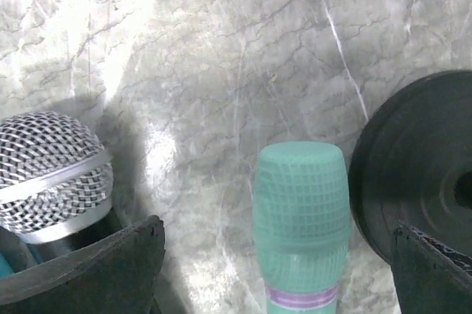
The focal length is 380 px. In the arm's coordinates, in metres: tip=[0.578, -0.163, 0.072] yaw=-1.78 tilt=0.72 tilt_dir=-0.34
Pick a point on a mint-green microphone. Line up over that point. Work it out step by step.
Mint-green microphone: at (301, 233)
Where the gripper would land: (276, 221)
Gap right in the picture: about 0.010 m
Gap up in the picture: about -0.006 m
Picture right, in the arm's axes = (cos(yaw), sin(yaw)) = (cos(-1.78), sin(-1.78)) = (-0.208, -0.978)
Picture up, in the arm's axes = (-sin(yaw), cos(yaw)) = (0.978, -0.208)
Move = gap right * picture right + gap up * picture up = 0.010 * (-0.208, -0.978) + (-0.006) * (0.978, -0.208) = (-0.008, -0.009) m
New position = tip + move = (0.578, -0.163) + (-0.008, -0.009) = (0.570, -0.172) m
Length of the move = sqrt((-0.008)^2 + (-0.009)^2) = 0.012 m
Lined up before moving (within 0.02 m)? 0.012 < 0.02, so yes
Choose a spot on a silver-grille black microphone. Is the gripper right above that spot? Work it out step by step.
Silver-grille black microphone: at (39, 183)
Where the gripper would land: (276, 221)
Gap right in the picture: about -0.089 m
Gap up in the picture: about 0.017 m
Picture right, in the arm's axes = (cos(yaw), sin(yaw)) = (cos(-1.78), sin(-1.78)) = (-0.208, -0.978)
Picture up, in the arm's axes = (-sin(yaw), cos(yaw)) = (0.978, -0.208)
Move = gap right * picture right + gap up * picture up = -0.089 * (-0.208, -0.978) + 0.017 * (0.978, -0.208) = (0.035, 0.084) m
New position = tip + move = (0.578, -0.163) + (0.035, 0.084) = (0.613, -0.079) m
Length of the move = sqrt(0.035^2 + 0.084^2) = 0.091 m
Lined up (within 0.02 m)? 0.091 >= 0.02, so no
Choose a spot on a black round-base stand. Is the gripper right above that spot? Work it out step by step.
Black round-base stand: at (459, 162)
Where the gripper would land: (276, 221)
Gap right in the picture: about 0.088 m
Gap up in the picture: about 0.021 m
Picture right, in the arm's axes = (cos(yaw), sin(yaw)) = (cos(-1.78), sin(-1.78)) = (-0.208, -0.978)
Picture up, in the arm's axes = (-sin(yaw), cos(yaw)) = (0.978, -0.208)
Move = gap right * picture right + gap up * picture up = 0.088 * (-0.208, -0.978) + 0.021 * (0.978, -0.208) = (0.002, -0.090) m
New position = tip + move = (0.578, -0.163) + (0.002, -0.090) = (0.580, -0.253) m
Length of the move = sqrt(0.002^2 + (-0.090)^2) = 0.090 m
Lined up (within 0.02 m)? 0.090 >= 0.02, so no
